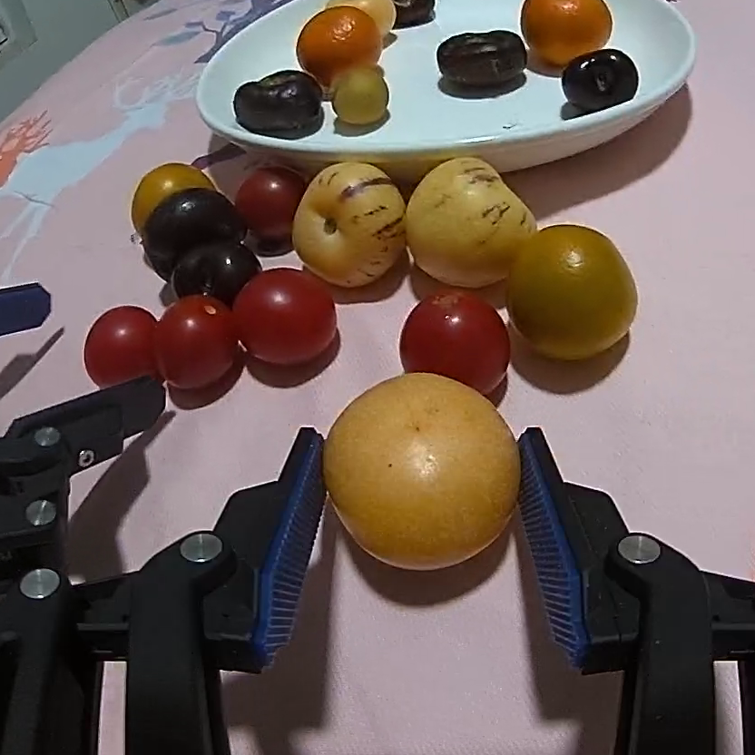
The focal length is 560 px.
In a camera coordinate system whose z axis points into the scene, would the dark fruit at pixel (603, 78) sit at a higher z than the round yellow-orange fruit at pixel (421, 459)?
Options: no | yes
yes
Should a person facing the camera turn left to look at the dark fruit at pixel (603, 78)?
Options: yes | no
yes
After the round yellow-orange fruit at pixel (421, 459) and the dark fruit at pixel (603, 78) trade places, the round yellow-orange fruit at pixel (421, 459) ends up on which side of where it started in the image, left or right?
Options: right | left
right
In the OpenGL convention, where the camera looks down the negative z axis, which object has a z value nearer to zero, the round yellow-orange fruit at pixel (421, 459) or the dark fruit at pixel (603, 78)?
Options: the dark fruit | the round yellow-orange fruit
the round yellow-orange fruit
